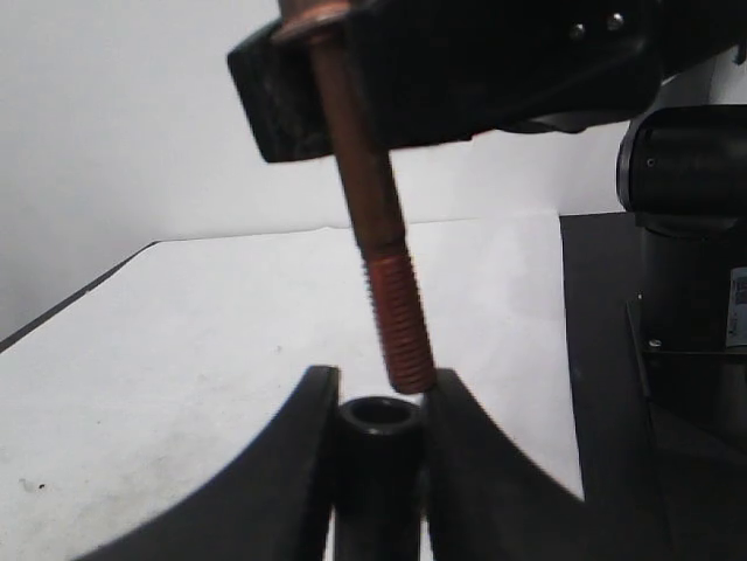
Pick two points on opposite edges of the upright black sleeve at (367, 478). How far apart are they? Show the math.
Actual span ≈ 1.5 cm
Edges: (337, 478), (420, 480)
Apparent span = sqrt((420 - 337)^2 + (480 - 478)^2) = 83 px
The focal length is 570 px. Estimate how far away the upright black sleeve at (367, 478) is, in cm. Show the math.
Distance = focal length * actual span / apparent span = 570 * 1.5 / 83 = 10.3 cm
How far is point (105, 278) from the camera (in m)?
0.813
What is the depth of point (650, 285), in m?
0.412
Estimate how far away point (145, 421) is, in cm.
47.1
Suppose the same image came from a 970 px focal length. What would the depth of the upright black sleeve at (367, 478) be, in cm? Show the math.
Distance = focal length * actual span / apparent span = 970 * 1.5 / 83 = 17.5 cm
